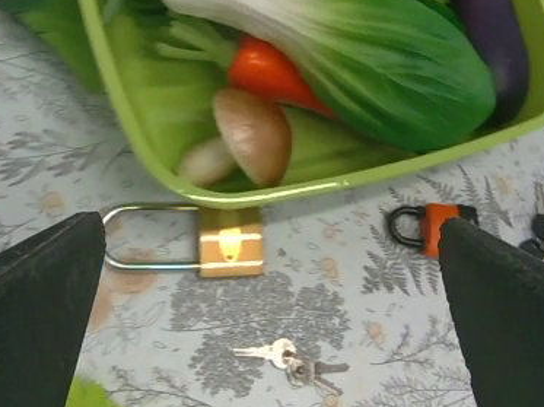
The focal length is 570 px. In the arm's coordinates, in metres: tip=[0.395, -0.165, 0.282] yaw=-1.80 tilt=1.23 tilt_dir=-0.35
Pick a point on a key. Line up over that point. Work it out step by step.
Key: at (277, 352)
Going straight down, the gripper lands at: (147, 307)
Error right in the image ~ 0.092 m
Error up in the image ~ -0.027 m
Image right, in the arm's axes = (cos(yaw), sin(yaw)) = (cos(-1.80), sin(-1.80)) = (-0.227, -0.974)
Image up, in the arm's axes = (-sin(yaw), cos(yaw)) = (0.974, -0.227)
Move = error right * image right + error up * image up = 0.092 * (-0.227, -0.974) + (-0.027) * (0.974, -0.227) = (-0.047, -0.083) m
New position = tip + move = (0.395, -0.165) + (-0.047, -0.083) = (0.348, -0.248) m
Length of the move = sqrt((-0.047)**2 + (-0.083)**2) = 0.095 m
Lined up to begin with (within 0.02 m)? 0.095 >= 0.02, so no
